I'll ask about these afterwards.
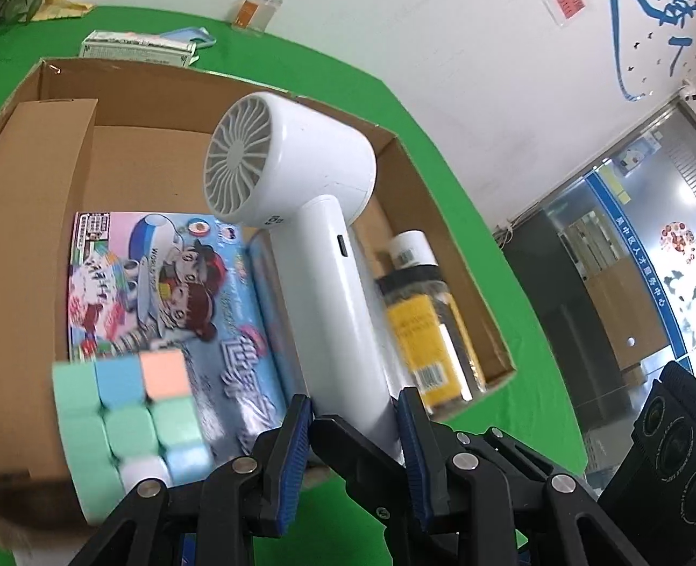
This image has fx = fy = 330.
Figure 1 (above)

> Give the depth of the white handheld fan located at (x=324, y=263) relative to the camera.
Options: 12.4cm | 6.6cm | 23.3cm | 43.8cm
12.4cm
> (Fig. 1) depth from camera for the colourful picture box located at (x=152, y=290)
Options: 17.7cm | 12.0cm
17.7cm
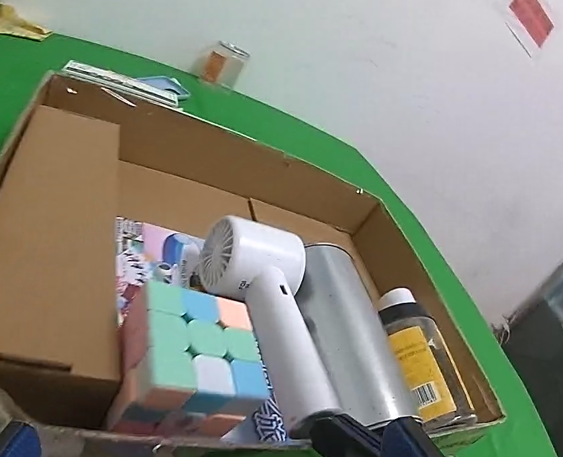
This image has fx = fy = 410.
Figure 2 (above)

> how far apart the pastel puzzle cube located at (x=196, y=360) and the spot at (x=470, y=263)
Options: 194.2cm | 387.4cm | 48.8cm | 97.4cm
194.2cm
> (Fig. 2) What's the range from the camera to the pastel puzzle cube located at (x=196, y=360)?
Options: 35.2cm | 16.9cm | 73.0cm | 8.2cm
16.9cm
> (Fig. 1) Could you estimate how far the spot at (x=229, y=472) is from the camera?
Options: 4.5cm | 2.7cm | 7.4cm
7.4cm
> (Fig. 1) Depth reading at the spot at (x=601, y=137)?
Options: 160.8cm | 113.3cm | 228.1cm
160.8cm
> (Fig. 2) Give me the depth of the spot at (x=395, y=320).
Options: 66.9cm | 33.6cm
33.6cm
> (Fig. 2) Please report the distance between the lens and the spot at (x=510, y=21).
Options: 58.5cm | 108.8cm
108.8cm
